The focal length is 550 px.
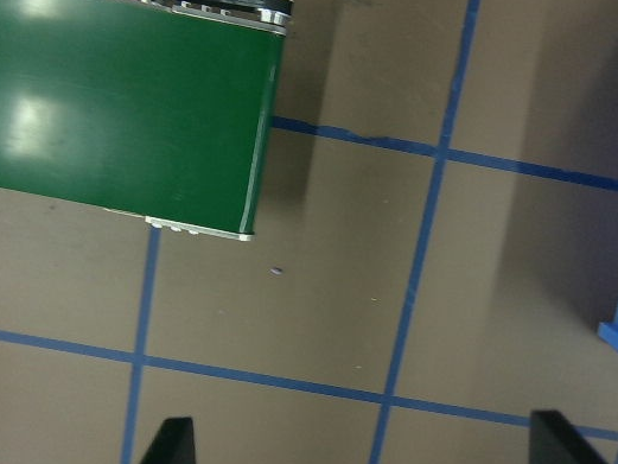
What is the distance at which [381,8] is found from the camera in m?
0.450

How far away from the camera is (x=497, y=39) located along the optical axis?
45.4cm

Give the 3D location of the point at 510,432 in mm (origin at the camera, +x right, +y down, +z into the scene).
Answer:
(194, 193, 529)

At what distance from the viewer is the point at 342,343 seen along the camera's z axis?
511 millimetres

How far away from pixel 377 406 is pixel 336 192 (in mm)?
209

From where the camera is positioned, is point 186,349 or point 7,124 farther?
point 186,349

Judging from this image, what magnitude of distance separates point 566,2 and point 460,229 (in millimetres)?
208

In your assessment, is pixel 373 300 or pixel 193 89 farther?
pixel 373 300

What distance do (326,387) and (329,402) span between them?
16 mm

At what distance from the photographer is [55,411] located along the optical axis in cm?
52.7

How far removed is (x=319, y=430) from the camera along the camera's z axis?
0.529 metres

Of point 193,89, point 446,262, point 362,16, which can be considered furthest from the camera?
point 446,262

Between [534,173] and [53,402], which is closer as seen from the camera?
[534,173]

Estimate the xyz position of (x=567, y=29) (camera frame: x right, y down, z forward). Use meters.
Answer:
(0.217, -0.170, 0.452)

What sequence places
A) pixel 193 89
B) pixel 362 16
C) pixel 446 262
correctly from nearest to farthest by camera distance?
pixel 193 89 → pixel 362 16 → pixel 446 262

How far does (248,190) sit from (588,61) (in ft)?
1.010

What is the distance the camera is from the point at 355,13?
0.451 meters

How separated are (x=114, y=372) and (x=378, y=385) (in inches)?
9.77

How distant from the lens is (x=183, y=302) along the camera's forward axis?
0.504 metres

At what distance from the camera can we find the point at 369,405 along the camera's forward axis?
52.4 centimetres

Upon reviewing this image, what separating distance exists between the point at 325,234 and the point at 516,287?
0.182 m

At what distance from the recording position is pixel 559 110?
46.6cm

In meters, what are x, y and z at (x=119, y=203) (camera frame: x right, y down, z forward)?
(-0.142, -0.021, 0.414)
